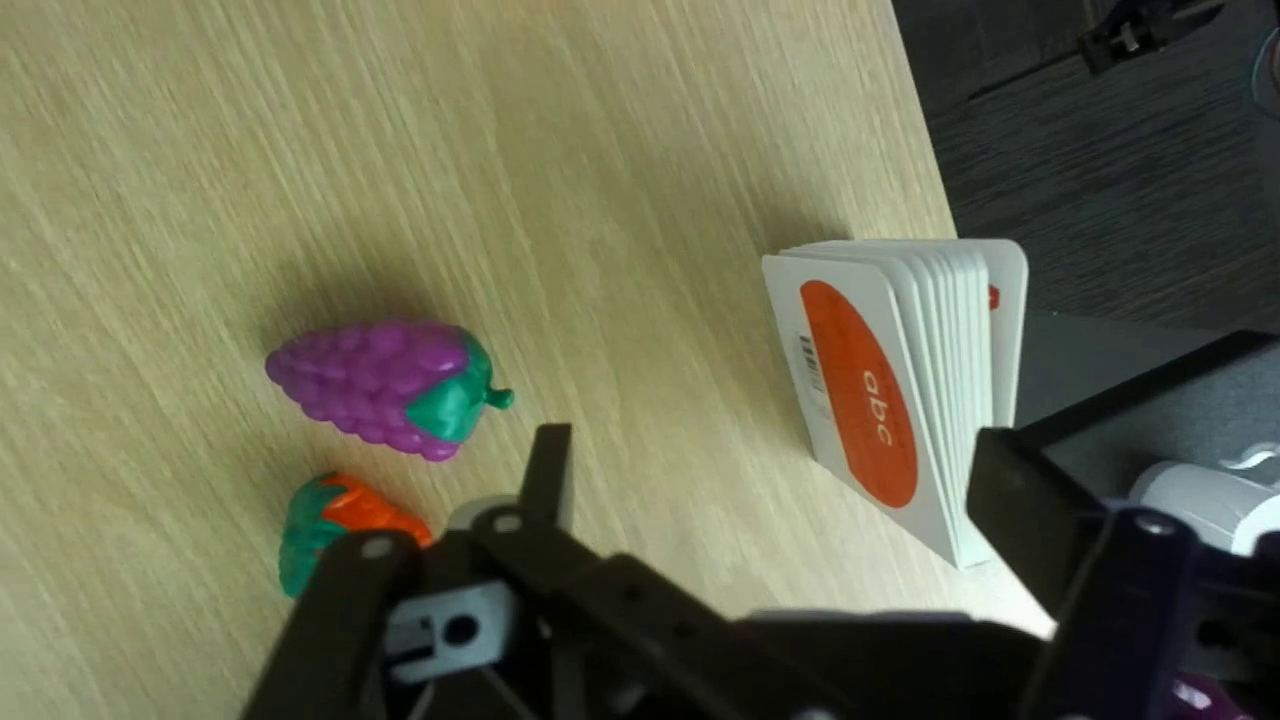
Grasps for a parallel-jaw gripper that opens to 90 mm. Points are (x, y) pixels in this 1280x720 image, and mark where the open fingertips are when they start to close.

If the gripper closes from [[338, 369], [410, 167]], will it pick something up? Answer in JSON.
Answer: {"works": false, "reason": "finger_hits_object"}

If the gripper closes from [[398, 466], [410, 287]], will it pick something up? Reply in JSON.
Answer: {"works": true}

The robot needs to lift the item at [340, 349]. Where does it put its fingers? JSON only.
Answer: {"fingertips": [[367, 456], [421, 281]]}

